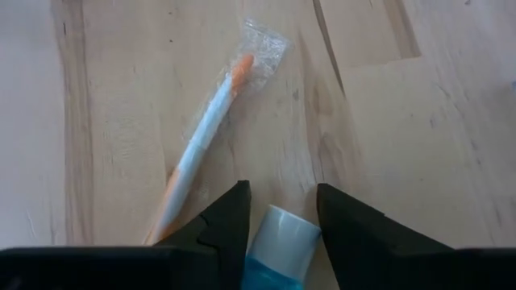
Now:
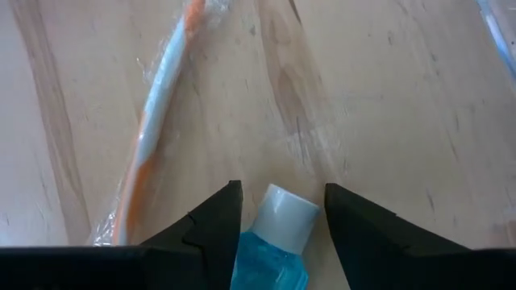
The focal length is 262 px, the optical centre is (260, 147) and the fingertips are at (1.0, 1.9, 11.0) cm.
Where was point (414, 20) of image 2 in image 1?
[456, 107]
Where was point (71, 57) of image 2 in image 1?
[108, 98]
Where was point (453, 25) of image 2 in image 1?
[494, 116]
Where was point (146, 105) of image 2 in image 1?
[180, 162]
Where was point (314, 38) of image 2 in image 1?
[356, 111]
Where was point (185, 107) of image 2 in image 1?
[218, 168]
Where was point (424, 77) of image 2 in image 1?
[464, 165]
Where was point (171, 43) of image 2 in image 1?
[215, 99]
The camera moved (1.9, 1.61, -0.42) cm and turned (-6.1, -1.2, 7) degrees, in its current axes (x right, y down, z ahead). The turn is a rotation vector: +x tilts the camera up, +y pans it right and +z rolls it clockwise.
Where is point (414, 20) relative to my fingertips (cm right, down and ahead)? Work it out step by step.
Match in image 1: (456, 107)
Lens distortion: small
With the camera's turn undone = (456, 107) rotated by (6.1, 1.2, -7) degrees = (462, 52)
Shift in x = 462 - 414 = 48 px
Pixels from centre = 462 - 260 = 202 px
Depth = (focal length · move right - pixels from centre · move ahead) / shift = (262 · 1.9 - 202 · (-0.42)) / 48 = (497.8 - (-84.84)) / 48 = 582.64 / 48 = 12.1 cm
Right of the camera ≈ 7.2 cm
Down from the camera ≈ -6.0 cm
Offset = (right, down, depth) - fingertips = (7.2, -6.0, 12.1) - (1.0, 1.9, 11.0) = (6.2, -7.9, 1.1) cm
Between the fingers? no
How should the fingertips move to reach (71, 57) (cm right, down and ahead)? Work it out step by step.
Match in image 1: (108, 98)
Lens distortion: small
With the camera's turn undone = (108, 98) rotated by (6.1, 1.2, -7) degrees = (105, 88)
Shift in x = 105 - 71 = 34 px
Pixels from centre = 105 - 260 = -155 px
Depth = (focal length · move right - pixels from centre · move ahead) / shift = (262 · 1.9 - (-155) · (-0.42)) / 34 = (497.8 - 65.1) / 34 = 432.7 / 34 = 12.7 cm
Right of the camera = (x - centre x) · depth / focal length = (71 - 260) · 12.7 / 262 = -9.2 cm
Down from the camera = (y - centre y) · depth / focal length = (57 - 147) · 12.7 / 262 = -4.4 cm
Offset = (right, down, depth) - fingertips = (-9.2, -4.4, 12.7) - (1.0, 1.9, 11.0) = (-10.2, -6.3, 1.7) cm
Between the fingers? no
